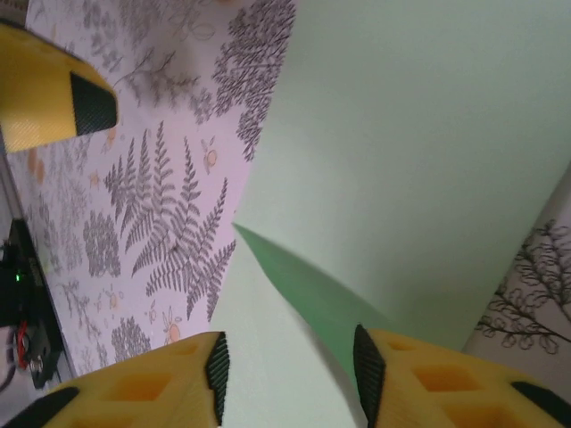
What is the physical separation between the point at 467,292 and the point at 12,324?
0.427 meters

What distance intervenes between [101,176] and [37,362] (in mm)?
222

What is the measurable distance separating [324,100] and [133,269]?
0.560 ft

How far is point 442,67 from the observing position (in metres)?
0.102

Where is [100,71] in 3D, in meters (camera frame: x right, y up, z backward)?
(-0.148, 0.112, -0.272)

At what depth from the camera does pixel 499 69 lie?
0.092 metres

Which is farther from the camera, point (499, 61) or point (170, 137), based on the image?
point (170, 137)

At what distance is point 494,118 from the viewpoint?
93 mm

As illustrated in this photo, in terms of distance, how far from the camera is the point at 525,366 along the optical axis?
87mm

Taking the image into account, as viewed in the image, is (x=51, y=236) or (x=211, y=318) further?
(x=51, y=236)

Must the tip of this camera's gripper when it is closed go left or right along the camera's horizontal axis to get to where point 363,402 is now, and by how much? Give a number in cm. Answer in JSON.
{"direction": "right", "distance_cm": 1.8}

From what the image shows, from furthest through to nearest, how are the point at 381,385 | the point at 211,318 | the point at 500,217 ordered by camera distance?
the point at 211,318
the point at 500,217
the point at 381,385

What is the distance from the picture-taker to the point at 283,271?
141 millimetres

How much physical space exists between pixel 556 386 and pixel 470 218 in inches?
1.75

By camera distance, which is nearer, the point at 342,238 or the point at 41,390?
the point at 342,238

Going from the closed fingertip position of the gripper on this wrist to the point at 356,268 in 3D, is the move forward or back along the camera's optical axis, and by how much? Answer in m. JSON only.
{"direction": "forward", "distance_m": 0.026}

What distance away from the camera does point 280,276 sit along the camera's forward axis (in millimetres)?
142

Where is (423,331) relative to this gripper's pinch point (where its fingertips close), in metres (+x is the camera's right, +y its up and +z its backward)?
(0.039, 0.000, -0.011)

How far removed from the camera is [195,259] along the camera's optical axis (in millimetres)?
181

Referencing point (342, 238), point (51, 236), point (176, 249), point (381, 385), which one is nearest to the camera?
point (381, 385)

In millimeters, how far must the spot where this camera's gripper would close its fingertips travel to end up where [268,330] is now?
56

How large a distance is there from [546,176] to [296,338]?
9.8 centimetres

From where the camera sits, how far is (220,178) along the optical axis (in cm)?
16.9

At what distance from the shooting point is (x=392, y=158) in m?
0.112

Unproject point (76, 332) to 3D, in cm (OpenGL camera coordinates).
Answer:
(-18.2, -10.2, -29.5)

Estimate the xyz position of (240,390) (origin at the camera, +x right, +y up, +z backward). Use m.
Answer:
(-0.022, -0.081, -0.157)
